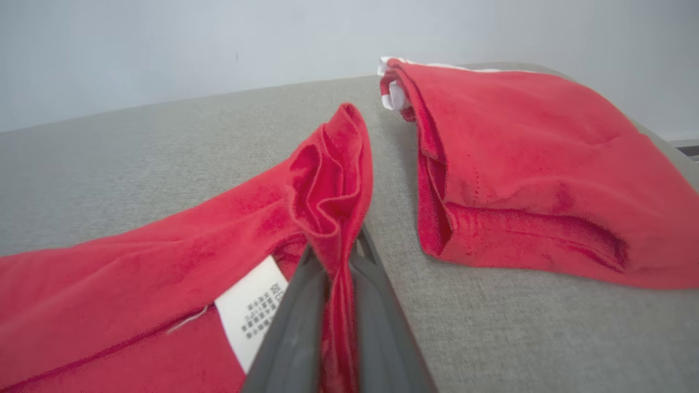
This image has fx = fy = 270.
Operator: Identify the one closer to the camera: the garment seen at (136, 257) or point (415, 176).
Robot: garment seen at (136, 257)
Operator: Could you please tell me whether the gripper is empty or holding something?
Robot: Holding red fabric
Operator: Point (72, 208) — depth? [millimeters] Just the number.
Robot: 175
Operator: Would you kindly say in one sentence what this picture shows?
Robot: The picture shows a gripper pinching a piece of red fabric on a grey surface, with another red piece lying to the right.
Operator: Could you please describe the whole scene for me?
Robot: Two pieces of red fabric, which look like clothing, lie on a grey fabric-covered surface in front of a pale wall. A dark grey gripper reaches in from the bottom edge and holds part of the left piece, which has a white label with printed text. The piece on the right rests on its own and has some white material at its upper left corner.
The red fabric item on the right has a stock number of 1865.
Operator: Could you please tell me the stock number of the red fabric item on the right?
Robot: 1865
